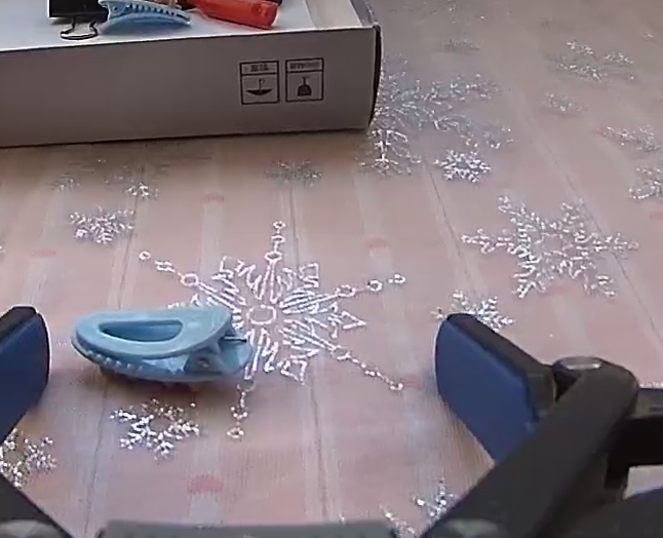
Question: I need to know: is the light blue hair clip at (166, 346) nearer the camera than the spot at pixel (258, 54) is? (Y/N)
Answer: Y

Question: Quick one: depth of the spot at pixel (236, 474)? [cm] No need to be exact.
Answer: Looks like 14 cm.

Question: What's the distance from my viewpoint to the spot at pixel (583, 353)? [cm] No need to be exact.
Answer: 18 cm from the camera.

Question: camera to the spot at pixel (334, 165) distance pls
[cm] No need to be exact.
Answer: About 23 cm from the camera.

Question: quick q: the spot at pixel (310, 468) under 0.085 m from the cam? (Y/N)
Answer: N

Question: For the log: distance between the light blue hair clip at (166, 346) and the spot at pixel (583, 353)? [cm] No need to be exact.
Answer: Somewhere around 10 cm.

